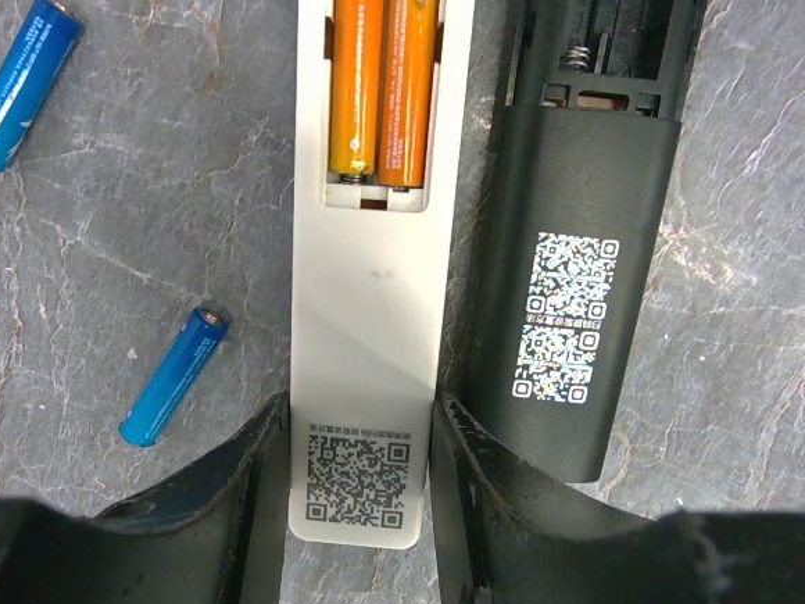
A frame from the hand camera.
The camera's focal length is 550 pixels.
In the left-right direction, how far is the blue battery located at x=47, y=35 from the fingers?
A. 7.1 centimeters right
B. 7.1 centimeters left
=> B
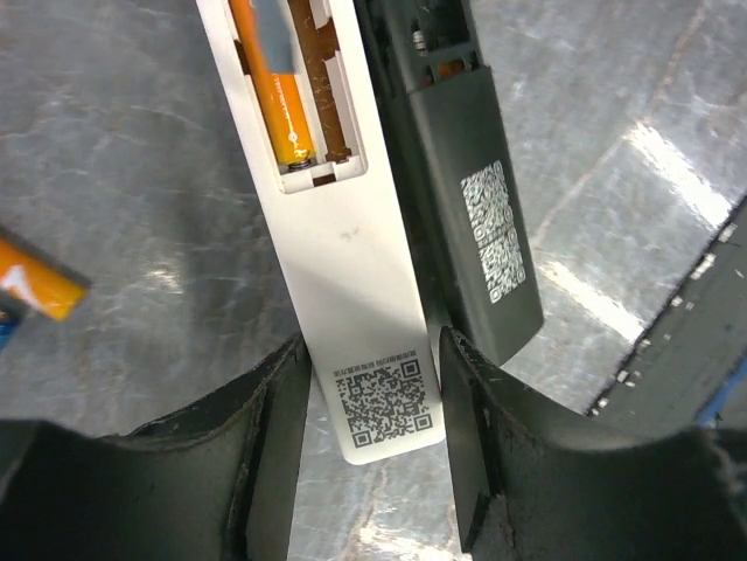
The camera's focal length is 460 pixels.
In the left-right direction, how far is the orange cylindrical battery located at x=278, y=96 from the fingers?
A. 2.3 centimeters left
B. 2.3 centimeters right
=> A
